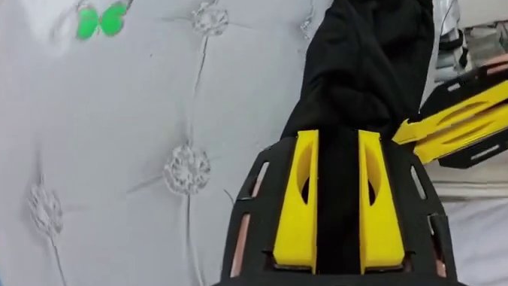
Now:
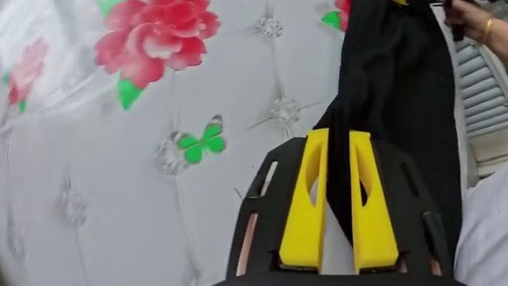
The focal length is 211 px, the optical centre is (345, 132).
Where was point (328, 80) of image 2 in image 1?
[280, 10]
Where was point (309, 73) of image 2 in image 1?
out of view
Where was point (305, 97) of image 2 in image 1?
[242, 14]
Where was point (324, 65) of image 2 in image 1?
out of view
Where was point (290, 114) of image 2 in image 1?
[214, 23]
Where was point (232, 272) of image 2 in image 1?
on the gripper
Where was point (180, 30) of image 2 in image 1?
out of view
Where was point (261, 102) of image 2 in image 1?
out of view
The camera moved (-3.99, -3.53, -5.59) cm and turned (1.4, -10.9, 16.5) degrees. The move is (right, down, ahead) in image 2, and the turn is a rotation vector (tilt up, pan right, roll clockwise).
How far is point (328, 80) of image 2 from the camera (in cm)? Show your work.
In image 1: (280, 10)
Lens distortion: too large to triangulate
Estimated depth: about 26.0 cm
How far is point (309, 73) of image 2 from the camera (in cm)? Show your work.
In image 1: out of view, so can't triangulate
Estimated depth: about 24.5 cm
